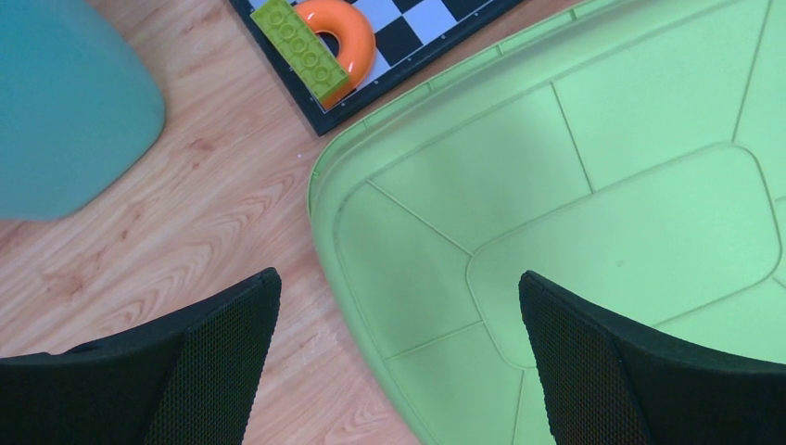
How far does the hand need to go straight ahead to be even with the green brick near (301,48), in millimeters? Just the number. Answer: 245
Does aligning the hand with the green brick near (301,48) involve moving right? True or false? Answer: false
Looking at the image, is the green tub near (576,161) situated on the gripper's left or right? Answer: right
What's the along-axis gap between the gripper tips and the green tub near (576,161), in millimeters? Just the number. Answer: 80
